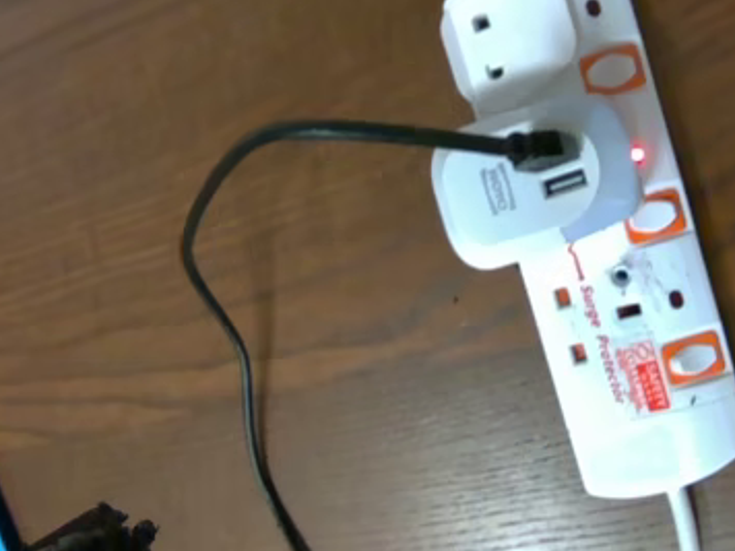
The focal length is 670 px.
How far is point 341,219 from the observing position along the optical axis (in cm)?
31.0

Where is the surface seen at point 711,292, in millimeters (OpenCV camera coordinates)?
(126, 6, 232)

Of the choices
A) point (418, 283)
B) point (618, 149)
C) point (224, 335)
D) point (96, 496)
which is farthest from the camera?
point (96, 496)

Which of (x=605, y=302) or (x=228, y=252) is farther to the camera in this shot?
(x=228, y=252)

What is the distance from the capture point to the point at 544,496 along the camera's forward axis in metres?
0.284

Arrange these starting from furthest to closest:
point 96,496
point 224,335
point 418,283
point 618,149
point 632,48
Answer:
point 96,496 → point 224,335 → point 418,283 → point 632,48 → point 618,149

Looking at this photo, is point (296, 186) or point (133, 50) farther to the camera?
point (133, 50)

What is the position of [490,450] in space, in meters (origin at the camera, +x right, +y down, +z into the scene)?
(0.055, 0.078, 0.292)

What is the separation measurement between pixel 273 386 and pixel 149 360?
7.5 centimetres

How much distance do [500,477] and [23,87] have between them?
0.317 meters

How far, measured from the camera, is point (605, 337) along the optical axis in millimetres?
243

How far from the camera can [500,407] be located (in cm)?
28.7

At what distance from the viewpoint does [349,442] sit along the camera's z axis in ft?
1.051

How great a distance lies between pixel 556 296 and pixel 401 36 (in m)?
0.130

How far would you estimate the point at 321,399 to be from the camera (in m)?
0.324

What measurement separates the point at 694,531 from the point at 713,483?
0.021 meters

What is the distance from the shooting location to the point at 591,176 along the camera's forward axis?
0.207 meters

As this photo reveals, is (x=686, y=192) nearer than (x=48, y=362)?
Yes

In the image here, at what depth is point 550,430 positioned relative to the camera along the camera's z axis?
27.9 centimetres

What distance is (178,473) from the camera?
0.367 meters

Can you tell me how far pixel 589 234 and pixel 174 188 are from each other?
0.213 meters

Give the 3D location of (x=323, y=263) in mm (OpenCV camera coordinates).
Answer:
(-20, -6, 317)

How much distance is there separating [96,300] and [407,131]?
258 mm
